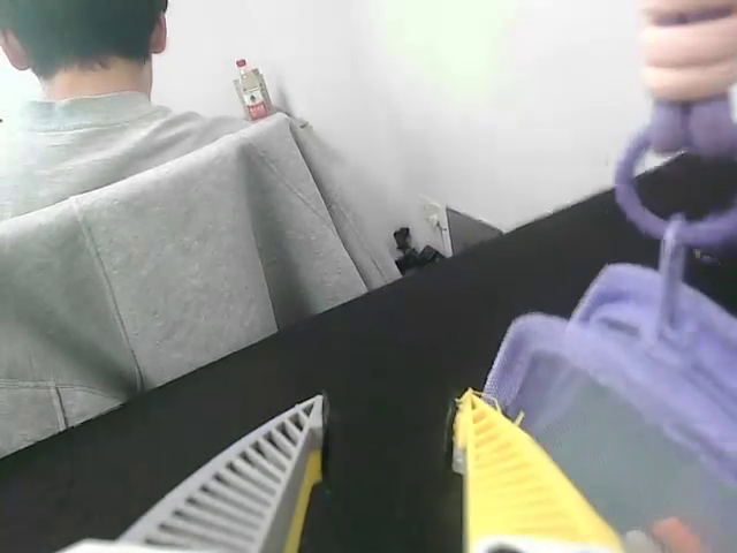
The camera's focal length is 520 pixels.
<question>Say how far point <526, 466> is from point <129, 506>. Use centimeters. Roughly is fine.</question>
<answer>36</answer>
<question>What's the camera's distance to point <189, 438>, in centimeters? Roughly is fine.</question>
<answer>41</answer>
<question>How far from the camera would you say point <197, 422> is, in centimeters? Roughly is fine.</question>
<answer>43</answer>
